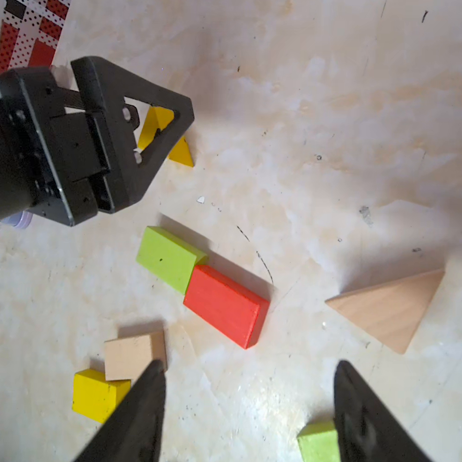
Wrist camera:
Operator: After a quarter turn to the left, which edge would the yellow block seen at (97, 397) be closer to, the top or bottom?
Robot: Bottom
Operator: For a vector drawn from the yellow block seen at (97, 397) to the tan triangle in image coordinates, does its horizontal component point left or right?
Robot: Right
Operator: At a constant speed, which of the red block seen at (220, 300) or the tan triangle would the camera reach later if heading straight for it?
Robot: The red block
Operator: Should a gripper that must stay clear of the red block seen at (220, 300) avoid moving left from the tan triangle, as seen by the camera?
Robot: Yes
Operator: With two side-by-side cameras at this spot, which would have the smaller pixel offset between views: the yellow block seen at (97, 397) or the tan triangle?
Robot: The yellow block
